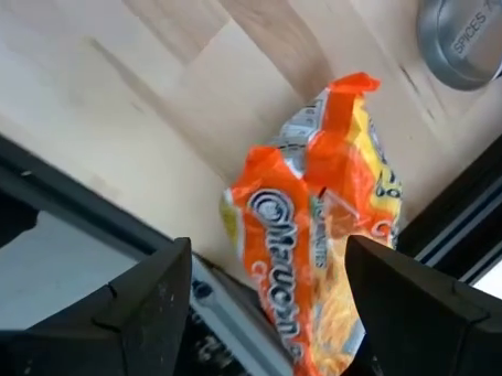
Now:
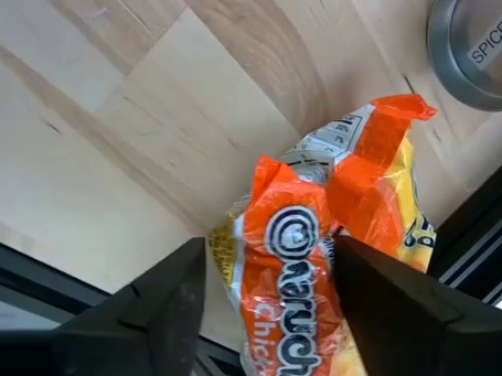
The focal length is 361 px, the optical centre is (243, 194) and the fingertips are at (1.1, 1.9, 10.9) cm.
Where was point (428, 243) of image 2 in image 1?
[395, 194]
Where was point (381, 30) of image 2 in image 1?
[379, 30]
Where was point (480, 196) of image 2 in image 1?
[473, 169]
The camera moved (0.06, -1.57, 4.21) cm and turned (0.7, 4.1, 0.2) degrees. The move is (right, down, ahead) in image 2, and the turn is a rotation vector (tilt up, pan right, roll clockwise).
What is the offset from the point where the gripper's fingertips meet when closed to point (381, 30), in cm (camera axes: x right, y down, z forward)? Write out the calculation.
In image 1: (379, 30)
Lens distortion: small
With the camera's turn undone = (379, 30) rotated by (-0.7, -4.1, -0.2) degrees = (349, 39)
Disparity in x = 349 - 381 = -32 px
Pixels from centre = 349 - 243 = 106 px
Depth = (focal length * move right - pixels from centre * move ahead) / disparity = (361 * 0.06 - 106 * 4.21) / (-32) = (21.66 - 446.26) / (-32) = -424.6 / (-32) = 13.3 cm
Right of the camera = (x - centre x) * depth / focal length = (381 - 243) * 13.3 / 361 = 5.1 cm
Down from the camera = (y - centre y) * depth / focal length = (30 - 194) * 13.3 / 361 = -6.0 cm
From the fingertips = (right, down, depth) - fingertips = (5.1, -6.0, 13.3) - (1.1, 1.9, 10.9) = (4.0, -7.9, 2.4) cm
Is that point where the fingertips would close? no
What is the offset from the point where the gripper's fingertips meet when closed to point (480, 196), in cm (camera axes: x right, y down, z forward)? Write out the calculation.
In image 1: (473, 169)
Lens distortion: small
With the camera's turn undone = (473, 169) rotated by (-0.7, -4.1, -0.2) degrees = (438, 174)
Disparity in x = 438 - 480 = -42 px
Pixels from centre = 438 - 243 = 195 px
Depth = (focal length * move right - pixels from centre * move ahead) / disparity = (361 * 0.06 - 195 * 4.21) / (-42) = (21.66 - 820.95) / (-42) = -799.29 / (-42) = 19.0 cm
Right of the camera = (x - centre x) * depth / focal length = (480 - 243) * 19.0 / 361 = 12.5 cm
Down from the camera = (y - centre y) * depth / focal length = (196 - 194) * 19.0 / 361 = 0.1 cm
From the fingertips = (right, down, depth) - fingertips = (12.5, 0.1, 19.0) - (1.1, 1.9, 10.9) = (11.4, -1.8, 8.1) cm
Is that point where the fingertips would close? no
